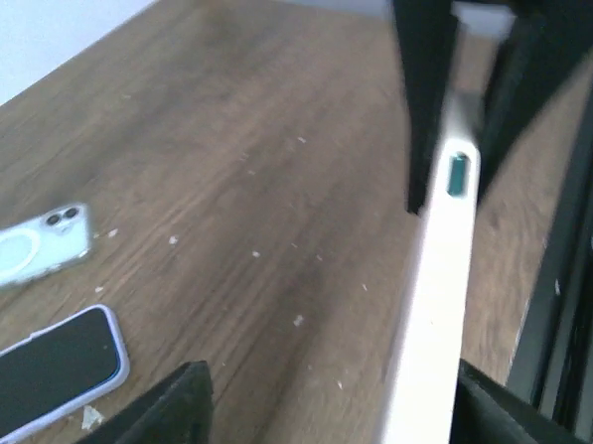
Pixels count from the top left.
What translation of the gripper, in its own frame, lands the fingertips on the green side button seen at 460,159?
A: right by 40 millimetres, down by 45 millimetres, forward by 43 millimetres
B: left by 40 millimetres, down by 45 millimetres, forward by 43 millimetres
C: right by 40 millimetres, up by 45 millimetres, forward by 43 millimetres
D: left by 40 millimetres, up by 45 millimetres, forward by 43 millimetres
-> C: right by 40 millimetres, up by 45 millimetres, forward by 43 millimetres
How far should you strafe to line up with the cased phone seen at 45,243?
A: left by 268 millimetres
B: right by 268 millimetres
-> A: left by 268 millimetres
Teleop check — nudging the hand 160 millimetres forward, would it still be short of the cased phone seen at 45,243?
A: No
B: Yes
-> B: Yes
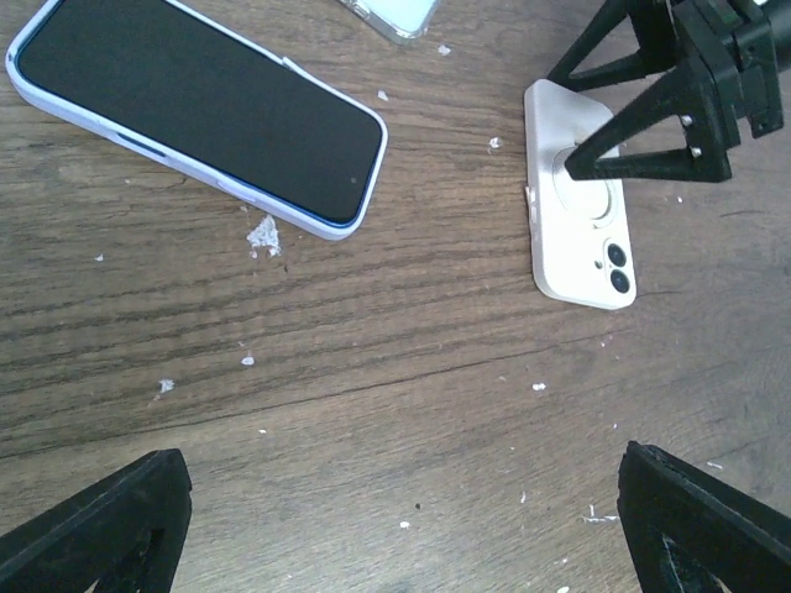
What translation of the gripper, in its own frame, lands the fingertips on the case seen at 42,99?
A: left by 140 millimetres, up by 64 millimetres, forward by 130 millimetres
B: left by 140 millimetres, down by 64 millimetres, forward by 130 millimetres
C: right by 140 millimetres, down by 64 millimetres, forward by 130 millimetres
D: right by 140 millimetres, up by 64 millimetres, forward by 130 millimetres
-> A: left by 140 millimetres, up by 64 millimetres, forward by 130 millimetres
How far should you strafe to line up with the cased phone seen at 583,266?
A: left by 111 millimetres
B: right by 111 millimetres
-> B: right by 111 millimetres
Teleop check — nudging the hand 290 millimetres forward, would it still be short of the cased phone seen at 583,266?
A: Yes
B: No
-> B: No
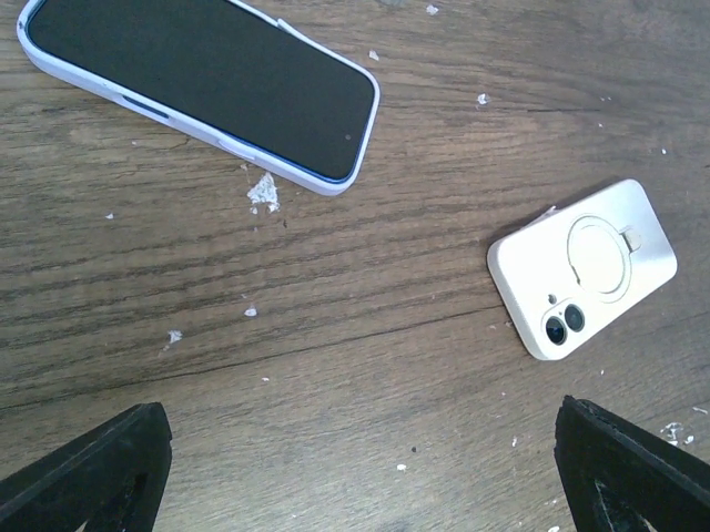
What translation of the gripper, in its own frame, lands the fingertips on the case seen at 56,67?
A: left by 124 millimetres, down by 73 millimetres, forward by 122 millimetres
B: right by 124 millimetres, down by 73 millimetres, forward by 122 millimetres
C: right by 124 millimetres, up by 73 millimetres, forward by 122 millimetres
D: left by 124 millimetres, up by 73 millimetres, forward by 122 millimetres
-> D: left by 124 millimetres, up by 73 millimetres, forward by 122 millimetres
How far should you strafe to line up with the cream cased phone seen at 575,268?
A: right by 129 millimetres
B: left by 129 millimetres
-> A: right by 129 millimetres
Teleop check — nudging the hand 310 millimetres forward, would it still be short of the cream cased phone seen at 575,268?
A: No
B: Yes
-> A: No
